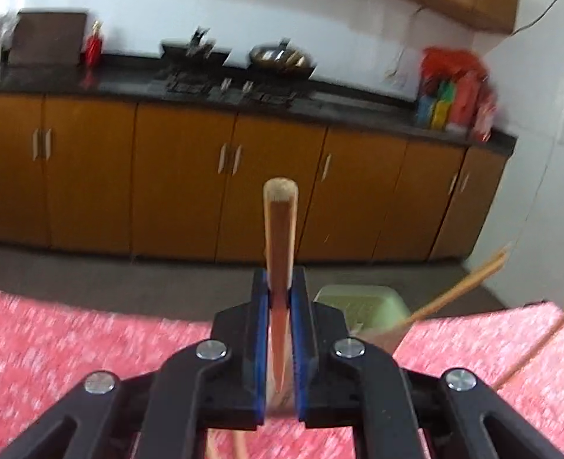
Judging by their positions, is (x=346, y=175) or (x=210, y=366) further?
(x=346, y=175)

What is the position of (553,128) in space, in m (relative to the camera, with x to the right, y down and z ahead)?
(1.393, -0.469, 1.410)

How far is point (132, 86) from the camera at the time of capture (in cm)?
119.5

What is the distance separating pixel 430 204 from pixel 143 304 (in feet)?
4.602

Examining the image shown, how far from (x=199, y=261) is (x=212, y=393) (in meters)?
1.554

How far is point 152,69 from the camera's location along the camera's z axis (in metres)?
1.546

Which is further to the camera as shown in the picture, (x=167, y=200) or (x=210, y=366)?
(x=167, y=200)

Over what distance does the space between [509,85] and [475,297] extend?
1.225 metres

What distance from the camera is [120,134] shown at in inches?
46.57

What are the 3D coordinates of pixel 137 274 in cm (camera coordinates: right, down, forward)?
(-60.4, 19.8, 143.2)

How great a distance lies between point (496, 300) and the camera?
176.5 centimetres

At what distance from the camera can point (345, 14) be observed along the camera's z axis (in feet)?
5.439

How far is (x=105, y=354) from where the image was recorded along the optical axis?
37.5 centimetres

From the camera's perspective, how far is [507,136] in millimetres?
1689

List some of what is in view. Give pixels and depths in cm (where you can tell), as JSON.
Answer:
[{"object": "chopstick", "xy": [279, 231]}, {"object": "red-clothed bench", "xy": [16, 366], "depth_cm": 30.9}]

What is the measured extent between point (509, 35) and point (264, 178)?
1.703 metres

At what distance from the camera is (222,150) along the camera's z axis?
4.325 ft

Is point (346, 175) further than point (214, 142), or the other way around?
point (346, 175)
